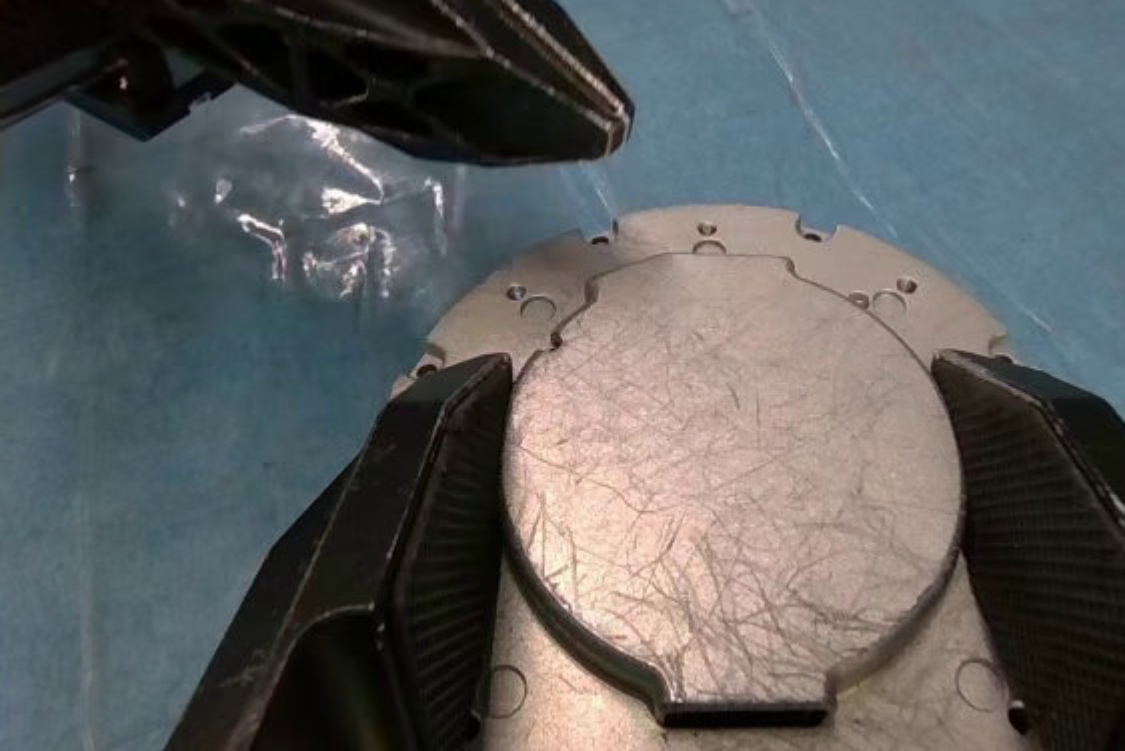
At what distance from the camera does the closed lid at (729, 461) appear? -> 9.0 cm
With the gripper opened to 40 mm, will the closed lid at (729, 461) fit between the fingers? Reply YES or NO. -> NO
